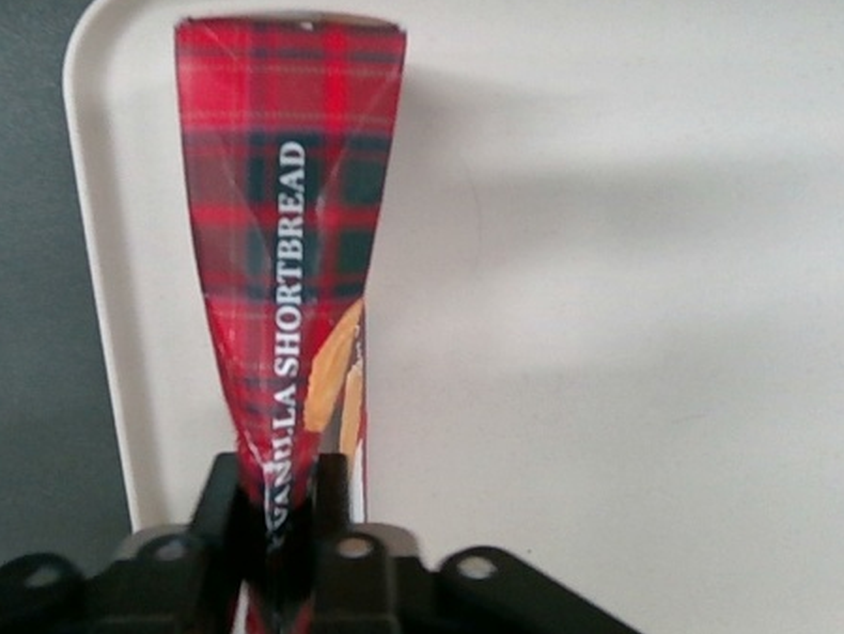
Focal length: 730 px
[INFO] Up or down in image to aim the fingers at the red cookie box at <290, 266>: up
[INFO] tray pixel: <626, 266>
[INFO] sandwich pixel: can't see any sandwich
